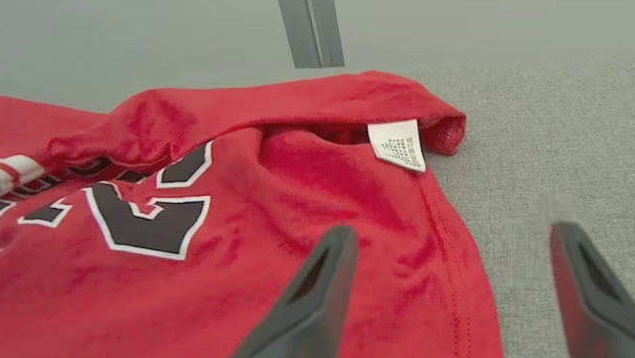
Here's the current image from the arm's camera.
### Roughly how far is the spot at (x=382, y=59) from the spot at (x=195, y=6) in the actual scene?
approx. 26.8 cm

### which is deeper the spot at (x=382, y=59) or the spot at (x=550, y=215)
the spot at (x=382, y=59)

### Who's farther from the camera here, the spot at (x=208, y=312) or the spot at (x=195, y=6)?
the spot at (x=195, y=6)

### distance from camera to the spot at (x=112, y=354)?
approx. 20.3 cm

